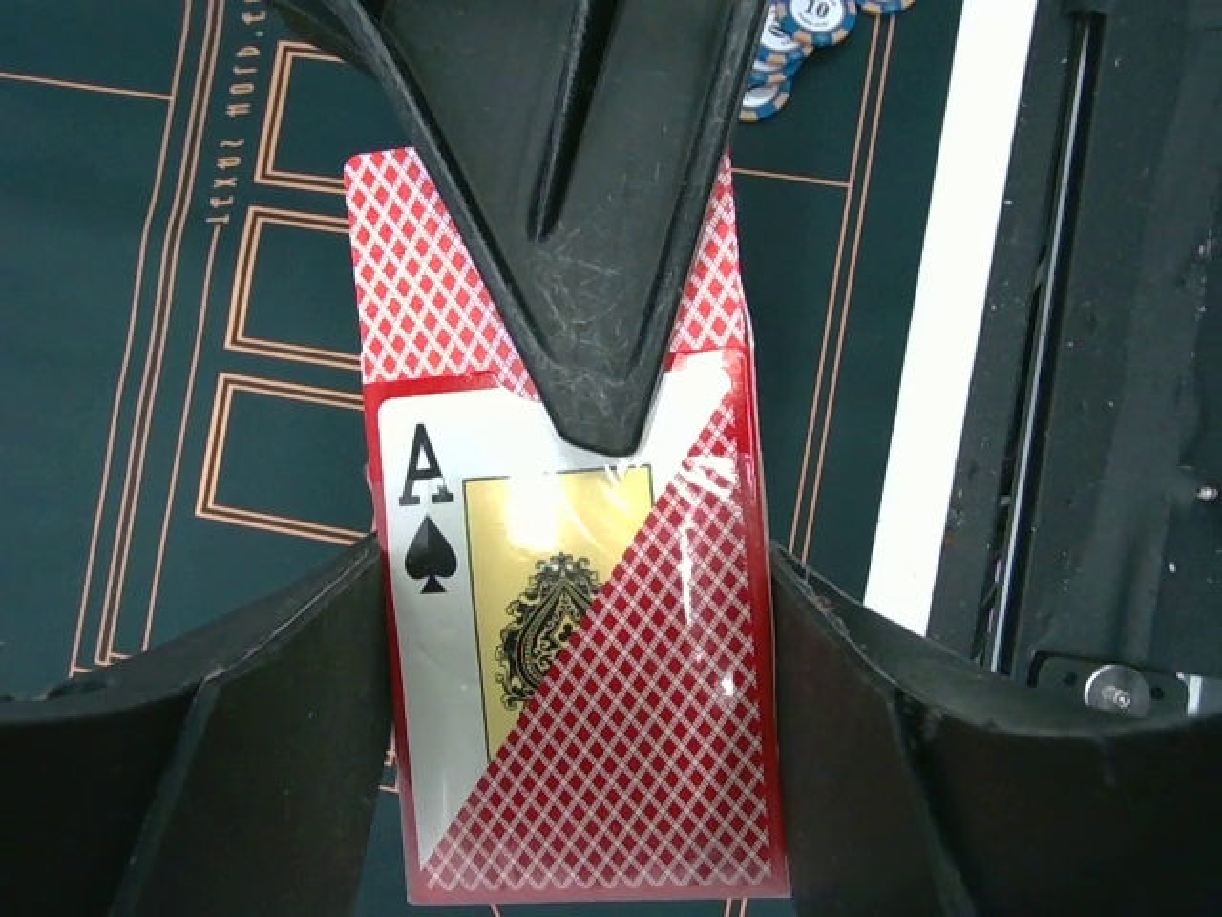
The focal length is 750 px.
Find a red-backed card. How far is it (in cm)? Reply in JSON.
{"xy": [579, 616], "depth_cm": 12.1}
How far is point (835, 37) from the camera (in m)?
0.37
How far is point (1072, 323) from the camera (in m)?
0.37
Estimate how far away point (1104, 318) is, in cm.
36.7
